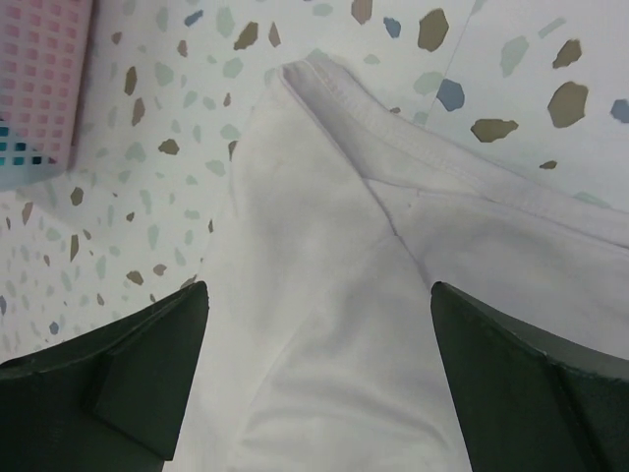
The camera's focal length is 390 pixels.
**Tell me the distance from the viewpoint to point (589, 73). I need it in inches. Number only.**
6.3

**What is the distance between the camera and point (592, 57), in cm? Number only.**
15.8

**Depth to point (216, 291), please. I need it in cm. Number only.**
26.5

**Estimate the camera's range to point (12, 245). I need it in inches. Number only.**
14.7

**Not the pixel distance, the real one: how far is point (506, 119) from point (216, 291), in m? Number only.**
0.201

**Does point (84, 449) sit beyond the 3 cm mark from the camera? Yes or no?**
Yes

